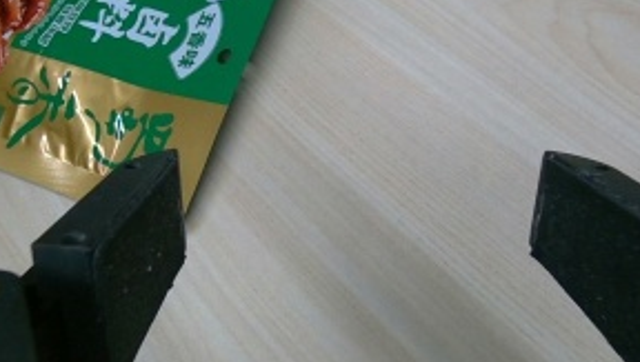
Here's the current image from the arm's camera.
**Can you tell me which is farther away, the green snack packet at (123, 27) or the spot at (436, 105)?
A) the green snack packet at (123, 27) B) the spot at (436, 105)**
A)

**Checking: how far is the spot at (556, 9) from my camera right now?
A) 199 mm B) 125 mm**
A)

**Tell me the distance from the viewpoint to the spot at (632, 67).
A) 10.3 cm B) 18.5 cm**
B)

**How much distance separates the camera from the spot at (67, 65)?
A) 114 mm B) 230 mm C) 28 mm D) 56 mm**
B)

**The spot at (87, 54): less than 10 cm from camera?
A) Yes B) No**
B)

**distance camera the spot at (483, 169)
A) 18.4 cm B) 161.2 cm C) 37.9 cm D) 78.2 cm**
A)

